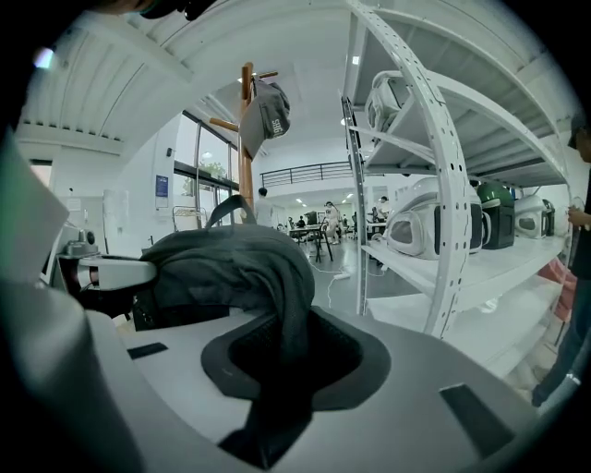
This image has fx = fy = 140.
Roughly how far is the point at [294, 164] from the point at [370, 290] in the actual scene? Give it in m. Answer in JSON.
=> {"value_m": 5.51}
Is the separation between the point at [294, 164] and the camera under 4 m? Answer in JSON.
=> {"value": false}
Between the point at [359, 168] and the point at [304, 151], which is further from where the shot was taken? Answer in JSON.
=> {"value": "point at [304, 151]"}
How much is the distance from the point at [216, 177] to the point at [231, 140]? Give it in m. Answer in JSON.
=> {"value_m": 1.84}
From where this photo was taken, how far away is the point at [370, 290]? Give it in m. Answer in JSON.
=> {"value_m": 1.60}
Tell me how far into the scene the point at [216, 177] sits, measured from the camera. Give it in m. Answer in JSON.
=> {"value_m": 4.06}
